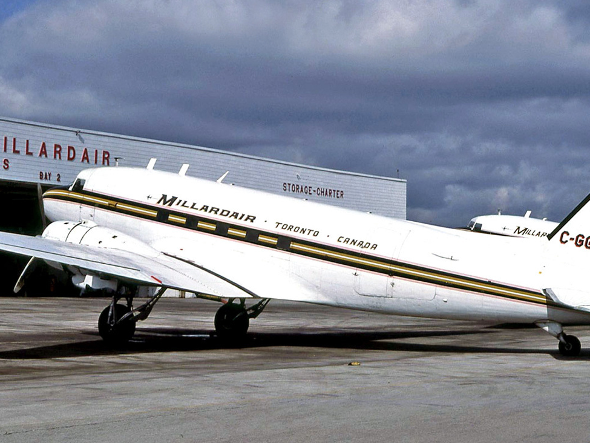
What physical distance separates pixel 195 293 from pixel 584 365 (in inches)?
380

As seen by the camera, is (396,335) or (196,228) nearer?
(196,228)

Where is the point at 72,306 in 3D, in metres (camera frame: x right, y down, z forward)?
(-11.27, 4.33, 41.96)

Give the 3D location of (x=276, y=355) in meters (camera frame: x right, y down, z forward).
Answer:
(-0.46, 3.35, 20.62)

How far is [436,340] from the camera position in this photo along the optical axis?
2623 centimetres

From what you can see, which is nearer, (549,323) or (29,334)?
(549,323)

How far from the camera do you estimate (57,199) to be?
83.9 ft

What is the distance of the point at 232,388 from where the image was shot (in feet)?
46.1

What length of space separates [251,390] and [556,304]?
8837 millimetres

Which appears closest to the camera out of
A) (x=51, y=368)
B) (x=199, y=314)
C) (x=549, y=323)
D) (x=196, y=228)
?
(x=51, y=368)

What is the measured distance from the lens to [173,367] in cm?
1723

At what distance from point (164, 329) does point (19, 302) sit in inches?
736

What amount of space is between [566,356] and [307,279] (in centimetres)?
690

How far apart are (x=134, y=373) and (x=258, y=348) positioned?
6814mm

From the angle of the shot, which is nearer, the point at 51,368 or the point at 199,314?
the point at 51,368

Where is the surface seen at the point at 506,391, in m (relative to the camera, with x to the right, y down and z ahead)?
(3.63, 2.90, 14.04)

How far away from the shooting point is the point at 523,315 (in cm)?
1959

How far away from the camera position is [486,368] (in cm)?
1772

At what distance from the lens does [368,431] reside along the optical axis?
10.3 meters

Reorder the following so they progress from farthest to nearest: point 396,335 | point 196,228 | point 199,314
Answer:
1. point 199,314
2. point 396,335
3. point 196,228

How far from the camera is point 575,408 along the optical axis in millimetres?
12160

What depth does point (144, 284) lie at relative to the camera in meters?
20.0

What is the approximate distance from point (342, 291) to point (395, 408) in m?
9.58
